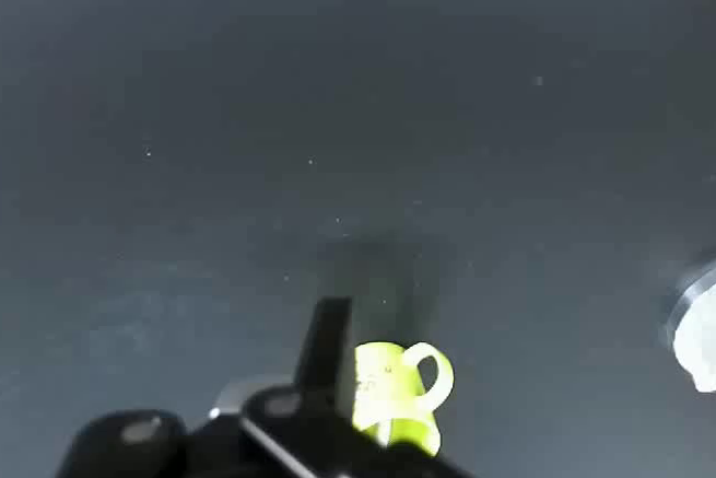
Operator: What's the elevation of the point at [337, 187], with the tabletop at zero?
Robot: Roughly 0.0 centimetres.
